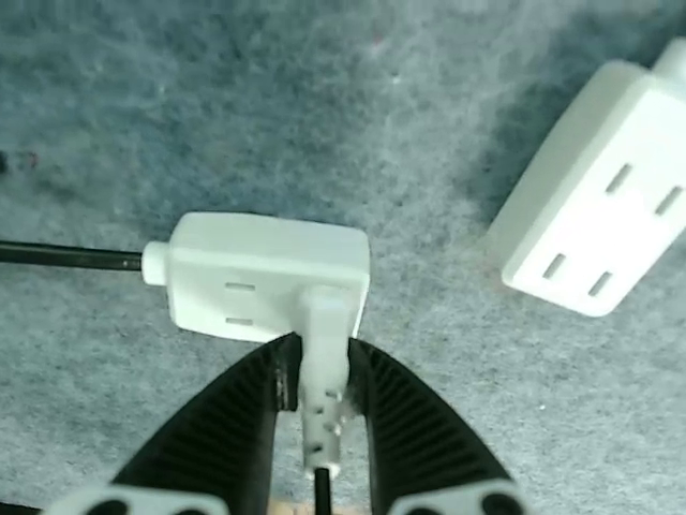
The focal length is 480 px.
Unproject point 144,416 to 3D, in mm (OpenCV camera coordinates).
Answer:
(-83, 62, 190)

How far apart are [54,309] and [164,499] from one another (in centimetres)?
10.8

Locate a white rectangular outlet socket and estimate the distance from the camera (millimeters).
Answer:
[269,281], 131 millimeters

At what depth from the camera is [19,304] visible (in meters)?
0.16

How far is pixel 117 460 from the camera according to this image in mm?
213

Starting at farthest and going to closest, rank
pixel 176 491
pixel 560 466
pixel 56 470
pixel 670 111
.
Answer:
pixel 56 470 → pixel 560 466 → pixel 670 111 → pixel 176 491

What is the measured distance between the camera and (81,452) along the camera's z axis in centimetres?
21.0

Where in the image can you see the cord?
[63, 254]

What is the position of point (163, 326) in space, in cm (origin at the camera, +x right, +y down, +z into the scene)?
(-6.3, 2.2, 15.9)

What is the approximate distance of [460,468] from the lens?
83 mm

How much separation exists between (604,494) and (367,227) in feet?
0.52

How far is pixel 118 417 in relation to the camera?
19.2cm

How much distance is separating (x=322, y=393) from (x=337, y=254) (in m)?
0.04

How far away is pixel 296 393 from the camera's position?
0.12 metres

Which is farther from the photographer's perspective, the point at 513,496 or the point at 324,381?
the point at 324,381

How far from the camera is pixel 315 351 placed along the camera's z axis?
0.382 ft

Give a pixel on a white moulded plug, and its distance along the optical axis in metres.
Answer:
(324, 414), 0.108 metres

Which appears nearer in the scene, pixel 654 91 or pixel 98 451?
pixel 654 91

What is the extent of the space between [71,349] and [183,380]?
0.128ft

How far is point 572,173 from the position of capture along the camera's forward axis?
0.11 m
